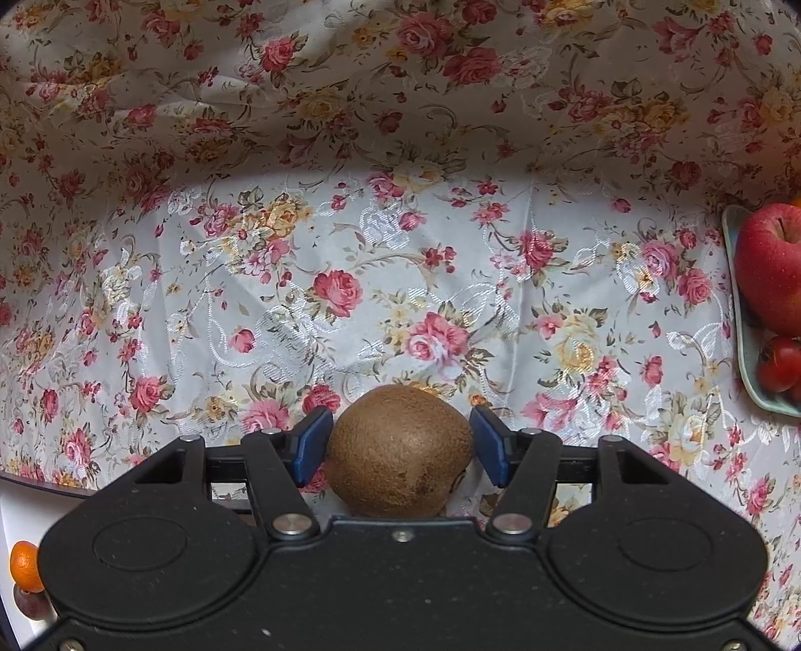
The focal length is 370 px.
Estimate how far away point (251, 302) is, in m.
0.180
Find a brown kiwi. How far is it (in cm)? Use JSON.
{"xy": [399, 448], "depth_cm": 11.7}
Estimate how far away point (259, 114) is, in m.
0.183
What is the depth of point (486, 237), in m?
0.184
